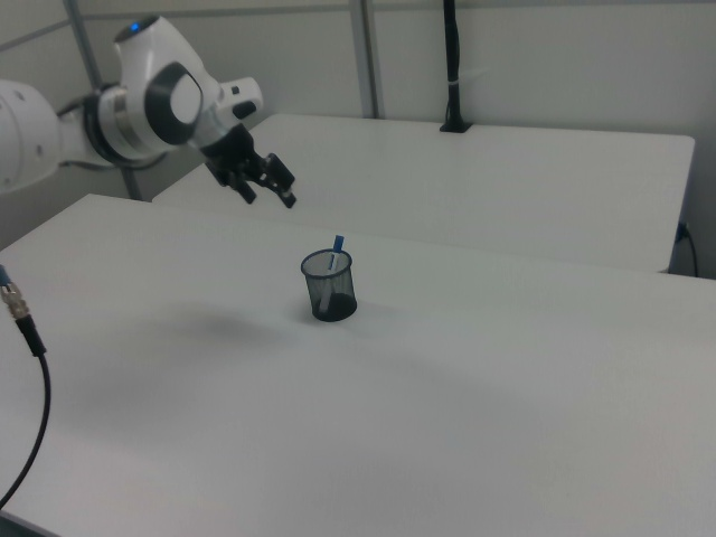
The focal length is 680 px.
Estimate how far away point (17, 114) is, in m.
0.626
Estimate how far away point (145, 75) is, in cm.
84.1
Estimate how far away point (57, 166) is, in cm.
68.9
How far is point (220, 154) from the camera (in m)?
0.994
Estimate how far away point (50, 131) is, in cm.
65.9
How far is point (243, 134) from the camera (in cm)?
100.3
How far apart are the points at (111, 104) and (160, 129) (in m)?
0.072
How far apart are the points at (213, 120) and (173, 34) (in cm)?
12.3
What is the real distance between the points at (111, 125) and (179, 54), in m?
0.132
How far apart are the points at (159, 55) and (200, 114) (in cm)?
10.1
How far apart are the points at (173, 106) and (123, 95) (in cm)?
6.4
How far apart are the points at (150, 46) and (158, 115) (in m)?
0.097
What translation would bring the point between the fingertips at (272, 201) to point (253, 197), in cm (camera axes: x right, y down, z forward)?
-3.5, -1.0, 2.5
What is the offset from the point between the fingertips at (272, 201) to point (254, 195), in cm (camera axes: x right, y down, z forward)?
-3.4, -1.4, 2.6
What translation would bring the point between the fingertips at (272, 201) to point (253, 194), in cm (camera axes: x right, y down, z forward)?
-3.5, -1.6, 2.4
